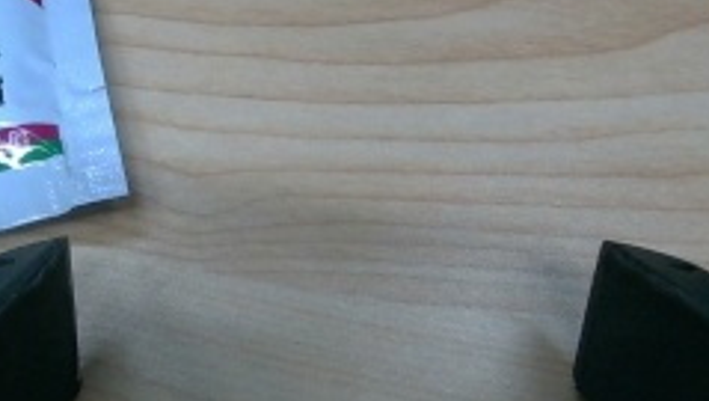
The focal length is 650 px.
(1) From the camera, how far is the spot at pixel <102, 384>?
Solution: 9.5 cm
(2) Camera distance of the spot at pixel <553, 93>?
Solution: 13.8 cm
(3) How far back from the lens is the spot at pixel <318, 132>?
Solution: 12.6 cm
